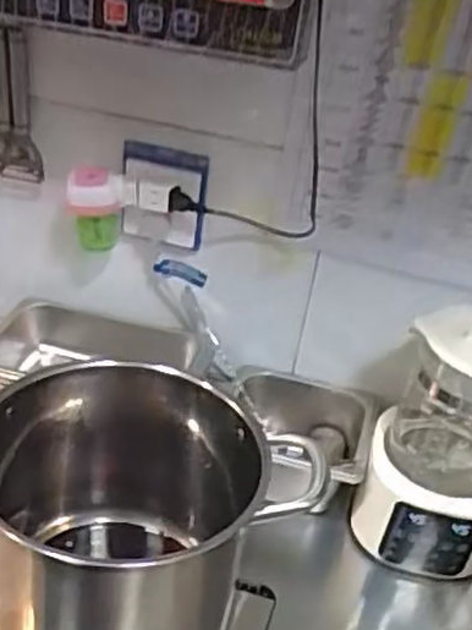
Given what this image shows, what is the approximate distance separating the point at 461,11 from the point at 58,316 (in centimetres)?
51.7

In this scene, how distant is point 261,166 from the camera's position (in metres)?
0.797

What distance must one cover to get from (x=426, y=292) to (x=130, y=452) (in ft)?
1.106

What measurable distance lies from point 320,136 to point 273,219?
89 millimetres

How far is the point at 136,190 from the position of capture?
32.13 inches

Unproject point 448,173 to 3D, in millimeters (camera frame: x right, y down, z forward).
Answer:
(182, -117, 755)

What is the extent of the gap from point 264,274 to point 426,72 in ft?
0.827

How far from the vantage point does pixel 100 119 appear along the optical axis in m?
0.819

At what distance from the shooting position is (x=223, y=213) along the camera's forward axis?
820 millimetres

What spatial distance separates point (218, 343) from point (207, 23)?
377mm

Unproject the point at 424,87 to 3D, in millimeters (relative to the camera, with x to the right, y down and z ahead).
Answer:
(150, -177, 716)

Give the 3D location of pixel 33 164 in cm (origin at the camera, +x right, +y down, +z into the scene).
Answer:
(-20.7, -14.8, 84.3)

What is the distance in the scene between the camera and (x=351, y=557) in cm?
85.6

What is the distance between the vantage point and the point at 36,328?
3.135 feet

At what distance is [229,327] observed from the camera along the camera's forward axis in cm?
92.1

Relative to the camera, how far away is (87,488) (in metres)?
0.799

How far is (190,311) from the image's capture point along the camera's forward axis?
920 mm
